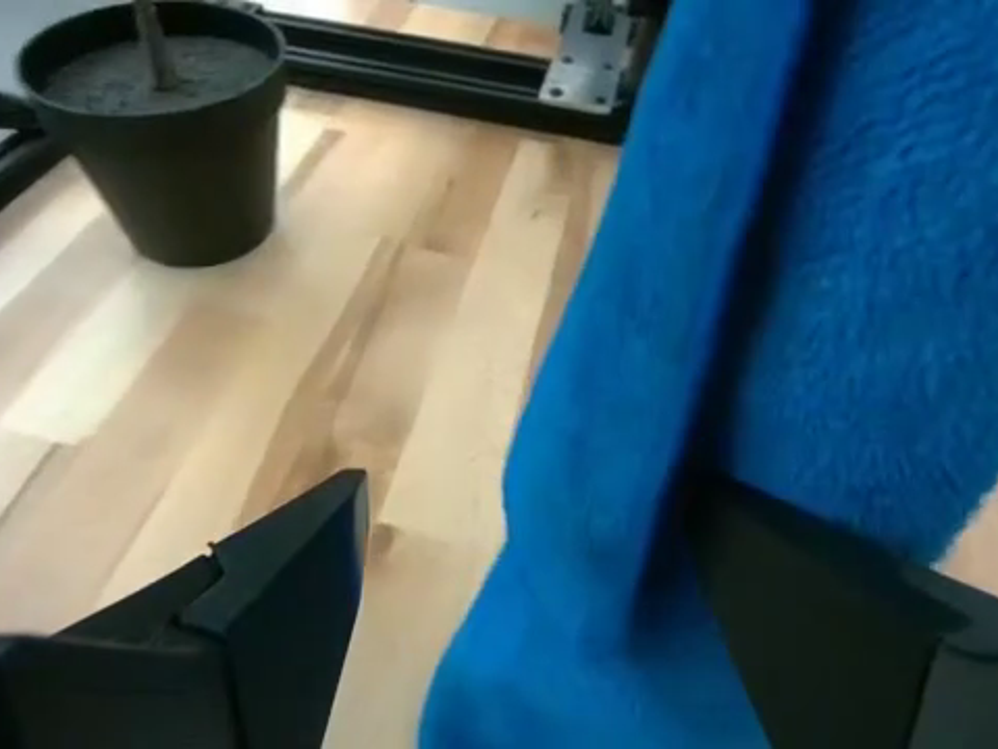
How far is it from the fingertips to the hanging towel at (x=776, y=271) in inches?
about 2.0 inches
